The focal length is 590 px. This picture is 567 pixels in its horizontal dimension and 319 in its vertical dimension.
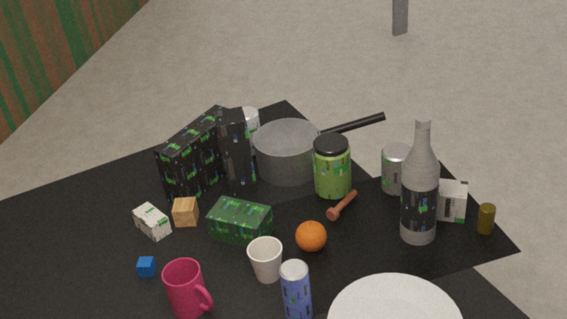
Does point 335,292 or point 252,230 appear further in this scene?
point 252,230

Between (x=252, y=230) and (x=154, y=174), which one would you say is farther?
(x=154, y=174)

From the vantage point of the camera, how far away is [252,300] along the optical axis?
119.4 centimetres

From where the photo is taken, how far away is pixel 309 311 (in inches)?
44.12

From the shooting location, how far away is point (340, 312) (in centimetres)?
112.9

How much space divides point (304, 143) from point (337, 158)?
0.825ft

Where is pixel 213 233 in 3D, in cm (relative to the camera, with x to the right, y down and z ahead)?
(-15.7, 16.6, 133.1)

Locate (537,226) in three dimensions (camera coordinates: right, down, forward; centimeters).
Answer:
(110.8, 29.4, 258.3)

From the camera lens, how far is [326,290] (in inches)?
47.03

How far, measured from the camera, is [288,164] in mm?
1433

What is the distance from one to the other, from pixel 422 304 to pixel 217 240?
0.473 metres

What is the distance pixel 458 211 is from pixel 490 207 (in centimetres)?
7.1

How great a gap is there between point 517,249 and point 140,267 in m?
0.792

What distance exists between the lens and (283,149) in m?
1.597

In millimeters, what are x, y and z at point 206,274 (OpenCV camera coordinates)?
(-164, 245, 1263)

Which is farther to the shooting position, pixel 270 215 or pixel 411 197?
pixel 270 215

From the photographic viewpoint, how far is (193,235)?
1.366 metres

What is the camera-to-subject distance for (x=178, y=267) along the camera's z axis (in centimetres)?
118.1

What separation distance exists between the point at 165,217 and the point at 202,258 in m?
0.134

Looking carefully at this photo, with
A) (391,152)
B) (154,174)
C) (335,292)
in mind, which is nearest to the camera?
(335,292)

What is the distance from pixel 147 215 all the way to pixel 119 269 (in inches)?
5.38

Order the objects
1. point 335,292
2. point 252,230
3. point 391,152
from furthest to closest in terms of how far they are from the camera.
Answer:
point 391,152 → point 252,230 → point 335,292

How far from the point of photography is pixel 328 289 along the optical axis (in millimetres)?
1197
